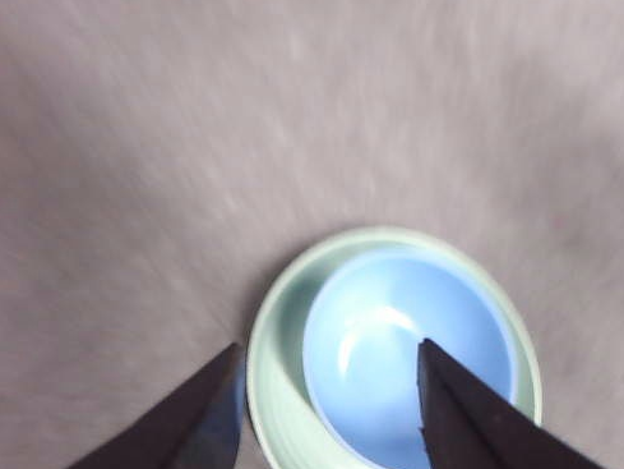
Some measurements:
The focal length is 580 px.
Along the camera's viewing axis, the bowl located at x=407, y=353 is 42 centimeters out.
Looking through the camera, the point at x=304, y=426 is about 38 centimeters away.
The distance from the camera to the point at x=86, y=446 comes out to 35 centimeters.
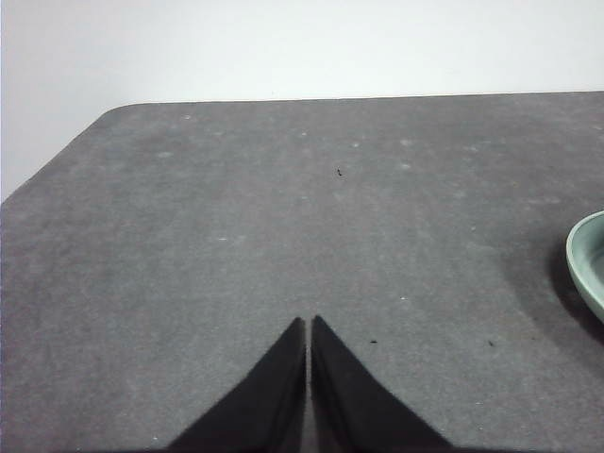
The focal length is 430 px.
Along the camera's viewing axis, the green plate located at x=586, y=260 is 32 centimeters out.
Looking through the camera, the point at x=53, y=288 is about 32 centimeters away.
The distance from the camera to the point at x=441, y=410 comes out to 23 centimeters.
